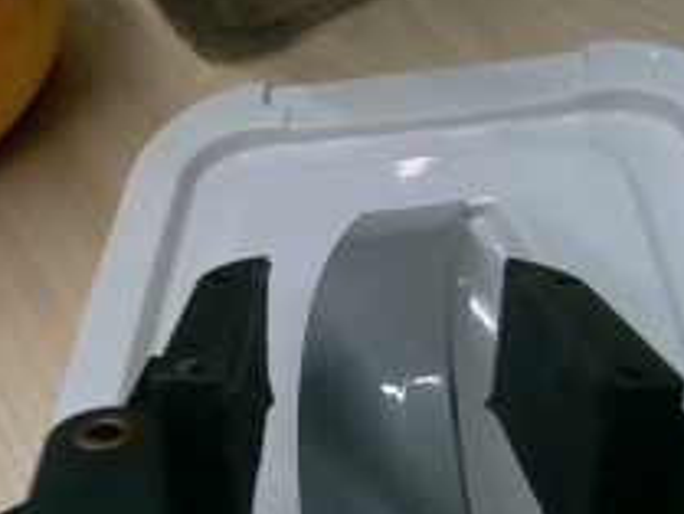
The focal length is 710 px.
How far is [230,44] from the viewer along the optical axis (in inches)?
9.37

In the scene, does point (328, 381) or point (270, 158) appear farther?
point (270, 158)

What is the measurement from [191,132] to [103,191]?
1.29 inches

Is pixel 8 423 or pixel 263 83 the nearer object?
pixel 8 423

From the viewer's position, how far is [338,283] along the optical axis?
122mm

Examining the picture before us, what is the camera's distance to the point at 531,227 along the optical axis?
182mm

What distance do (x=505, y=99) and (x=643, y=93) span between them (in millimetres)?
38

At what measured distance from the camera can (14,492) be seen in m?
0.160

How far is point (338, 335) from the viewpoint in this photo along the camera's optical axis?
0.120 metres

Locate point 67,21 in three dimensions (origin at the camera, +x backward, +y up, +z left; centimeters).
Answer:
(-27.8, 9.4, 11.0)

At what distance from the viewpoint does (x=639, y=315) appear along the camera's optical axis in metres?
0.163

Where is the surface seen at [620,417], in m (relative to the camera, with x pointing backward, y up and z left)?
(-0.071, -0.016, -0.027)

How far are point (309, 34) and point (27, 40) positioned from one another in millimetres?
92

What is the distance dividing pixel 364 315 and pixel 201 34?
155 millimetres

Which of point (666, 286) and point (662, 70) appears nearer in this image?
point (666, 286)

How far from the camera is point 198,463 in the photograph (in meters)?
0.073

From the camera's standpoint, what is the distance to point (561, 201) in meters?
0.186

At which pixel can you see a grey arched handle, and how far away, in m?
[391, 410], 0.115 m
